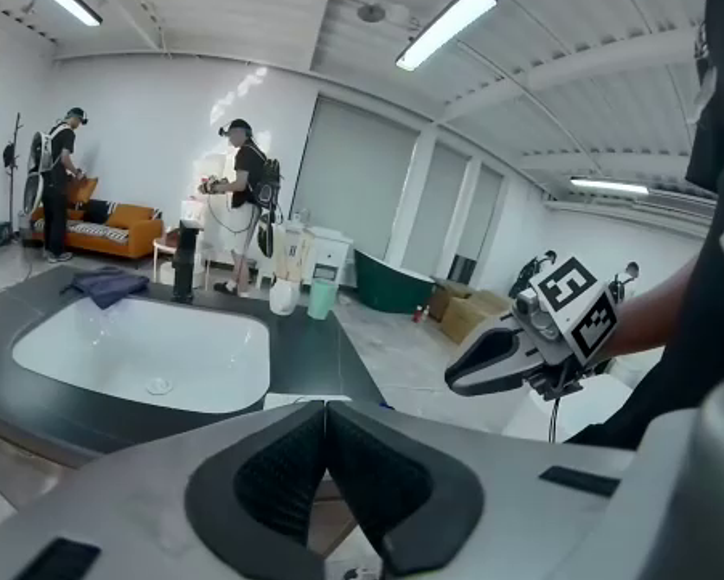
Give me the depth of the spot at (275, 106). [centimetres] 250.8 cm
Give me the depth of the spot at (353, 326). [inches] 97.2 in
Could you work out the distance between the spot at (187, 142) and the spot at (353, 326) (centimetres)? 305.9 cm
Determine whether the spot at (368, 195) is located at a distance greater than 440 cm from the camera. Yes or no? No
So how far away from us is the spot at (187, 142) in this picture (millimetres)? 2247 mm
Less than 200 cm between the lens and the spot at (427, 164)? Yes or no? No
